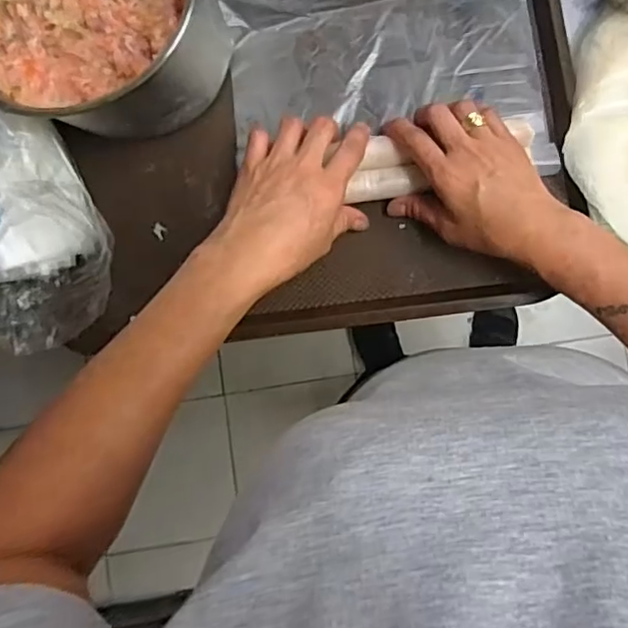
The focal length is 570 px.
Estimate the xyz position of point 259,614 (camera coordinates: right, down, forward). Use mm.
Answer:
(-16, 98, 214)

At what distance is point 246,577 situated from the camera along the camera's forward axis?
222mm

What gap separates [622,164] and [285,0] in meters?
0.300

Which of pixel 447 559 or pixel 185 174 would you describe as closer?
pixel 447 559

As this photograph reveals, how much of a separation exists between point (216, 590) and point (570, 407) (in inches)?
5.96

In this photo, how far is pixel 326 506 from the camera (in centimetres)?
22.8

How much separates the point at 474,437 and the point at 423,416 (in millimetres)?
24

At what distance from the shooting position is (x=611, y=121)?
38.5cm

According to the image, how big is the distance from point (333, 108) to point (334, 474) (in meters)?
0.318

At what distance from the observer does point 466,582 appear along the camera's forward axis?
0.199 metres

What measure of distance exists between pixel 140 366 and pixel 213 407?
3.497 feet

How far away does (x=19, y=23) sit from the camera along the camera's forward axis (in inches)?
15.49

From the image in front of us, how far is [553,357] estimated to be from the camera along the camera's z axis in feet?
1.125

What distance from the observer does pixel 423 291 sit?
0.445 m

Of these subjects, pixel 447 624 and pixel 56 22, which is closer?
pixel 447 624

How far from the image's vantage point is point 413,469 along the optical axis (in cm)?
22.9

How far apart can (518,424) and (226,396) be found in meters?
1.209

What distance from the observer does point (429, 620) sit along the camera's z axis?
0.634ft

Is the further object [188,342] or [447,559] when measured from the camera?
[188,342]

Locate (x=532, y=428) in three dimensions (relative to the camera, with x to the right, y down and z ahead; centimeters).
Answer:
(8.9, 4.6, 23.0)

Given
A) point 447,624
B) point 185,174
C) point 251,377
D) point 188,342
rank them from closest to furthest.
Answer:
point 447,624 → point 188,342 → point 185,174 → point 251,377

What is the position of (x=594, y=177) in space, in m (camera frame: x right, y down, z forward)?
(0.213, -0.103, 0.397)

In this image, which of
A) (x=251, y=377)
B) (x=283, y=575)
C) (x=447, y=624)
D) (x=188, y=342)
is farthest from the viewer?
(x=251, y=377)
